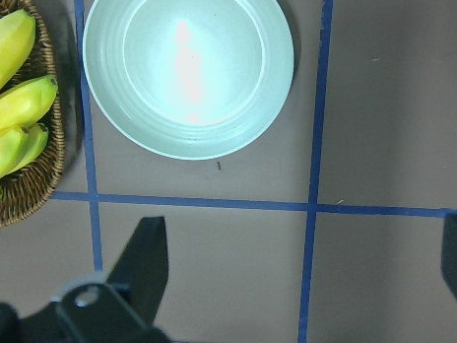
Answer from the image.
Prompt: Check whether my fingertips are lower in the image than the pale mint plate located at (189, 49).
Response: Yes.

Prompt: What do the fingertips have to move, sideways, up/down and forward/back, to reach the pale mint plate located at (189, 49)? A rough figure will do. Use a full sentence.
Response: To land the fingertips on the pale mint plate, translate the gripper 0.10 m left, 0.04 m up and 0.30 m forward.

